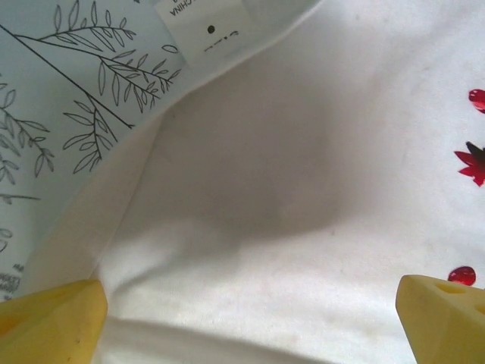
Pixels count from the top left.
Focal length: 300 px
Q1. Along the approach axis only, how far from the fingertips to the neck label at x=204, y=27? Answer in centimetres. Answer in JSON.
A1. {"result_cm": 4.1}

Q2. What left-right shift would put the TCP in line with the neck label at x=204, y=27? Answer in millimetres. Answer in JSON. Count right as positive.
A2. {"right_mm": -16}

